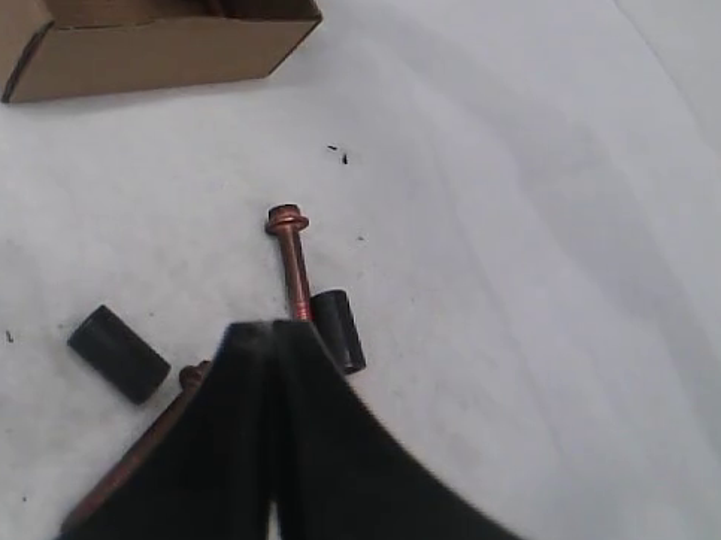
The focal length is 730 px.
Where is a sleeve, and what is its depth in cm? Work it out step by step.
Pixel: (339, 331)
Edge pixels: (324, 291), (349, 373)
Apparent span = sqrt((349 - 324)^2 + (373 - 291)^2) = 86 px
Real span: about 3.6 cm
Distance = focal length * real span / apparent span = 730 * 3.6 / 86 = 30.6 cm
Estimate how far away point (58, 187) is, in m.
0.29
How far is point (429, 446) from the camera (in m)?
0.33
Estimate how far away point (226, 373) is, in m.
0.10
